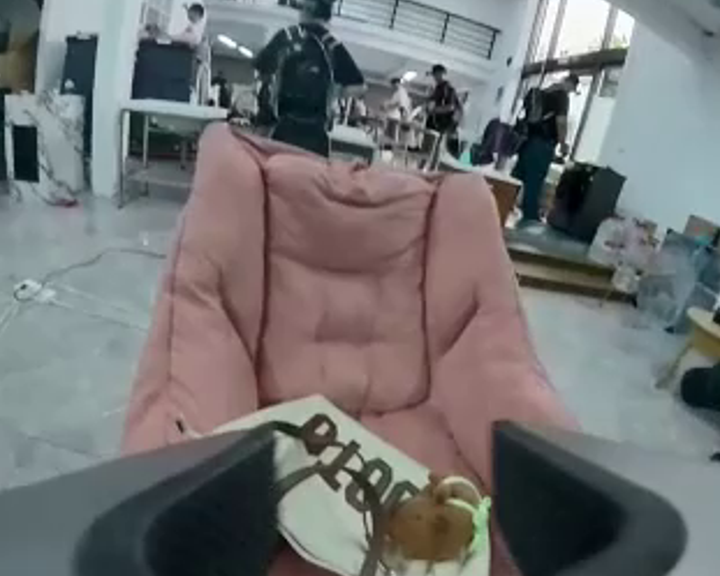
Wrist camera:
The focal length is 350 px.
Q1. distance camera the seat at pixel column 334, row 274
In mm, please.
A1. About 691 millimetres.

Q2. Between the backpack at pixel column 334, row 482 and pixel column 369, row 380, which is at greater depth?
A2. Pixel column 369, row 380 lies farther out.

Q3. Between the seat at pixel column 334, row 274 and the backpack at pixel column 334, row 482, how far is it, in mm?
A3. I get 395 millimetres.

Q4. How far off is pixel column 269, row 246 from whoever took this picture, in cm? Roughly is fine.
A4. It's 64 centimetres away.

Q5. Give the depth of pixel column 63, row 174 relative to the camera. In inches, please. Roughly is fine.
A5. 86 inches.

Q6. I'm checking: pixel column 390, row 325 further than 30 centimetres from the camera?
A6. Yes

